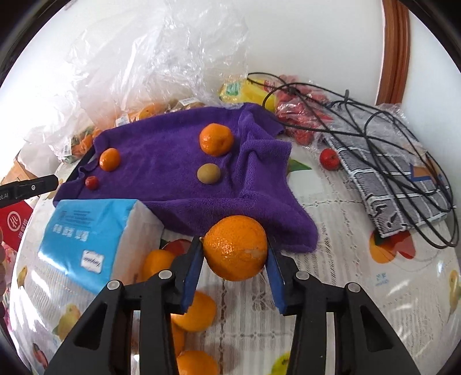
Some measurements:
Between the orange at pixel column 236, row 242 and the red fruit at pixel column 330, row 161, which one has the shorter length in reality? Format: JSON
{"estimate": "red fruit"}
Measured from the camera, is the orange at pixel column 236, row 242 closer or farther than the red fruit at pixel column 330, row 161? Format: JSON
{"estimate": "closer"}
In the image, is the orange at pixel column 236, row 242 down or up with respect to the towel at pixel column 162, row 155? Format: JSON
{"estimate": "down"}
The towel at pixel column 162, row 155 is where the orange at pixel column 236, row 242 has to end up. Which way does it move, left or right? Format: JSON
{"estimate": "left"}
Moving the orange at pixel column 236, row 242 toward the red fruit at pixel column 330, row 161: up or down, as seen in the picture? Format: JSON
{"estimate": "up"}
